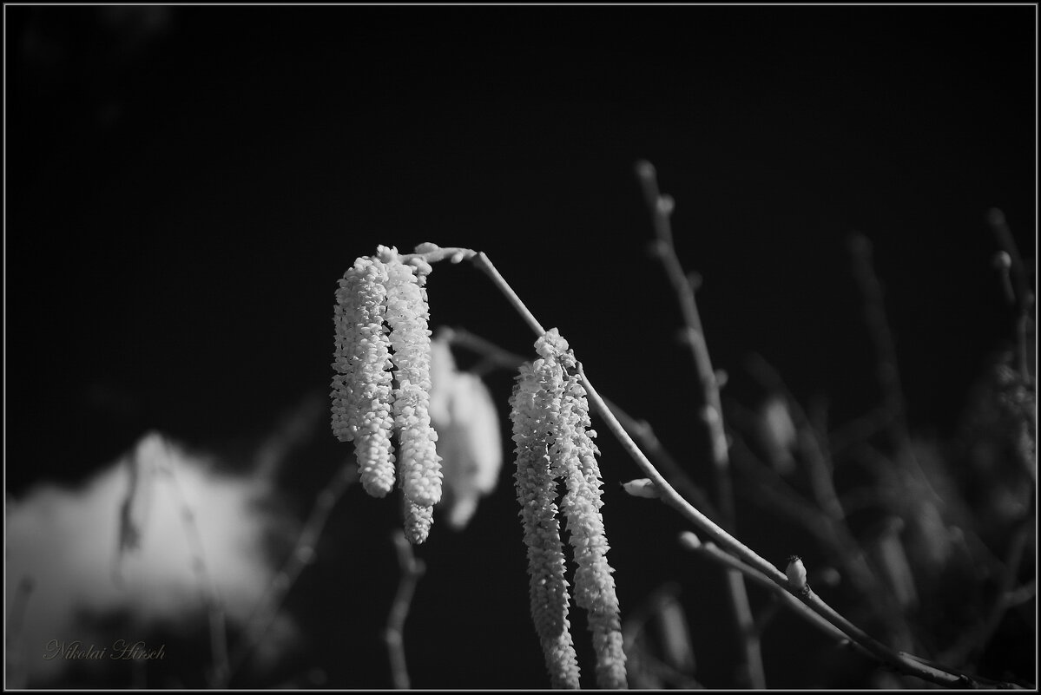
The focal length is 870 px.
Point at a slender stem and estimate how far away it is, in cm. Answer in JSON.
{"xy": [730, 540], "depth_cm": 14.3}
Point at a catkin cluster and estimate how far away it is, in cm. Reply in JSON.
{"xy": [387, 381], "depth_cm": 14.4}
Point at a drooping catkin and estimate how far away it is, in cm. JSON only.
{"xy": [542, 522], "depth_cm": 14.5}
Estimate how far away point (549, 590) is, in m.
0.144
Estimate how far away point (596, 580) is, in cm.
14.3
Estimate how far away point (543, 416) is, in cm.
14.3
